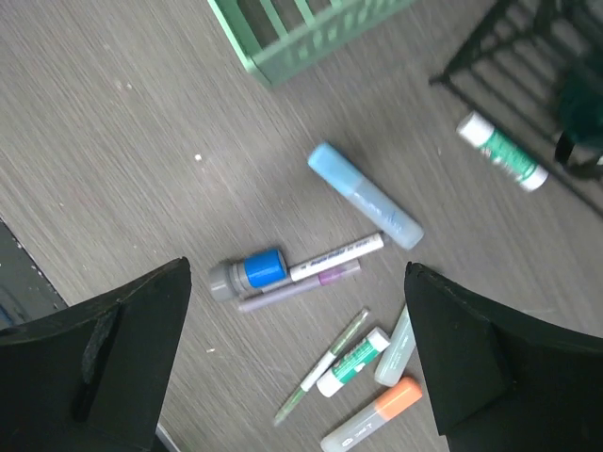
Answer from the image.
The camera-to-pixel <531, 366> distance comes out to 66mm.
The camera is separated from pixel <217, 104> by 308mm.
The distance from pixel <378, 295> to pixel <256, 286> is 113mm.
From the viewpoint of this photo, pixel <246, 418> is 378mm away.
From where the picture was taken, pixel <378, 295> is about 342mm away.
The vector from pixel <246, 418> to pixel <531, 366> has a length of 370mm.
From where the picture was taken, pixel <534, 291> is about 336mm away.
